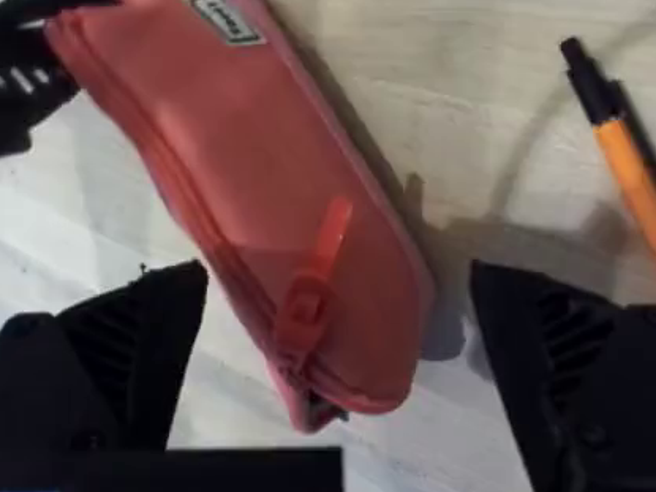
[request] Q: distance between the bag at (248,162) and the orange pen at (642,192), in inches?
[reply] I'd say 5.6 in.
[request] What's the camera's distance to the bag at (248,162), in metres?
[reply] 0.218 m or so.
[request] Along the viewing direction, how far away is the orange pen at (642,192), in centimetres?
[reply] It's roughly 20.2 cm from the lens.
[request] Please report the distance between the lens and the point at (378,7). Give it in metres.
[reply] Its depth is about 0.251 m.
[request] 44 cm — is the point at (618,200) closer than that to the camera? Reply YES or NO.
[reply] YES.
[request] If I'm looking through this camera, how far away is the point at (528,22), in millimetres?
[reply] Its depth is about 219 mm.
